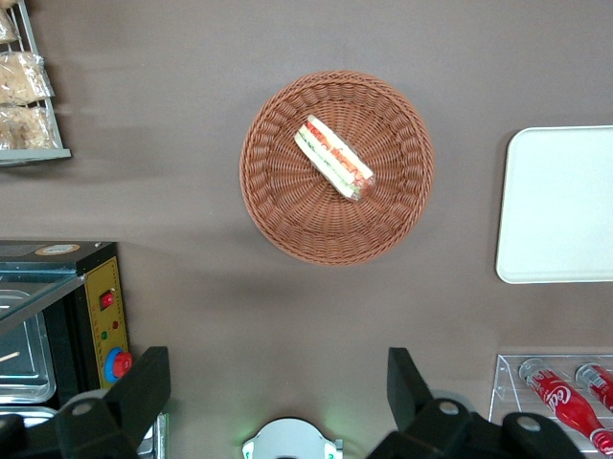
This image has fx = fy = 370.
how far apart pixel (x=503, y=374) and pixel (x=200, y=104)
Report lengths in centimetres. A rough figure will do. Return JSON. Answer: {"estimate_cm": 73}
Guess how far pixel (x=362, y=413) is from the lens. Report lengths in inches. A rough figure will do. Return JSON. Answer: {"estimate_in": 29}
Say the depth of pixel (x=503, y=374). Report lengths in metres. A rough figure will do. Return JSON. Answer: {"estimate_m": 0.70}
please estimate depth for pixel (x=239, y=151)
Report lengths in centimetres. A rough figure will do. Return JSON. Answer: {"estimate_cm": 61}
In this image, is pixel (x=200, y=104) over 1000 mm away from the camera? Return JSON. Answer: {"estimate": false}
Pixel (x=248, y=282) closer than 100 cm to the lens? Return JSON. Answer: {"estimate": true}
